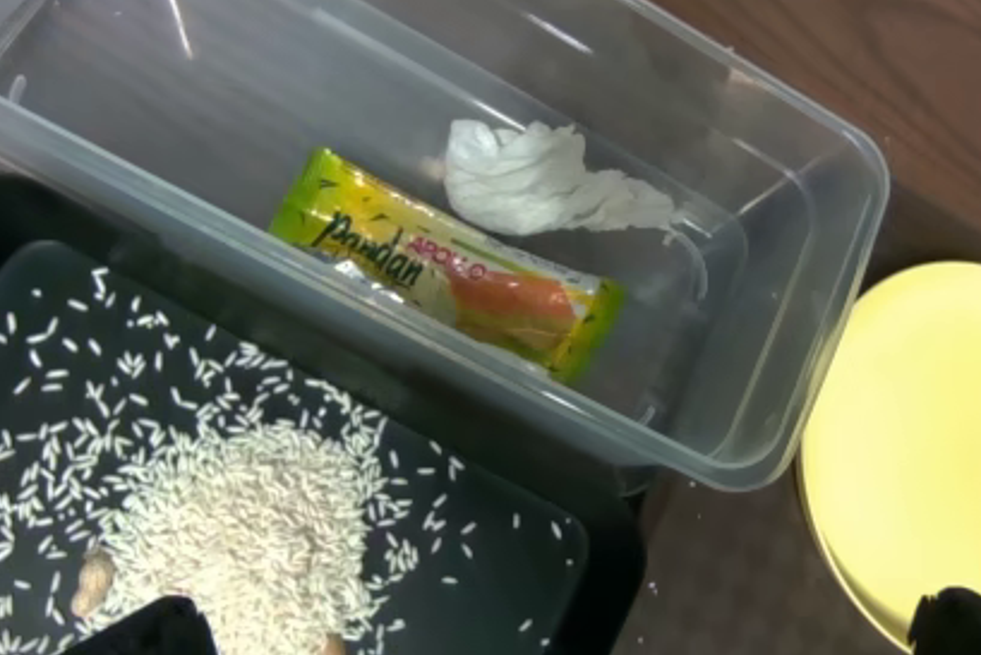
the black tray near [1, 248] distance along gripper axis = 7.8 in
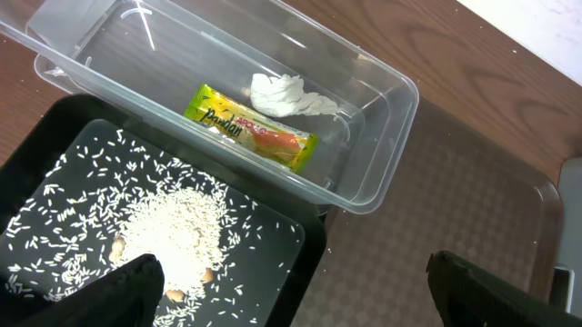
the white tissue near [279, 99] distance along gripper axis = 9.1 in
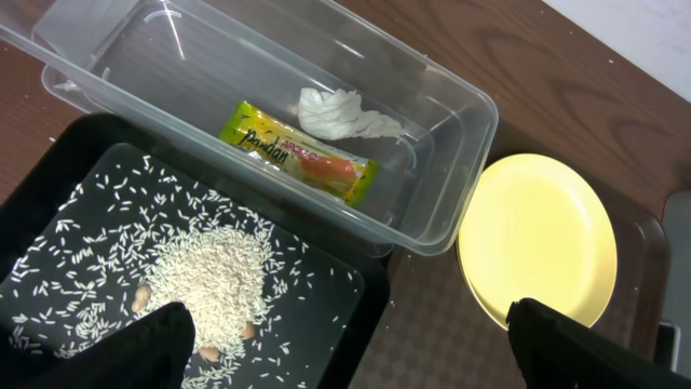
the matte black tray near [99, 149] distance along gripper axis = 7.8 in
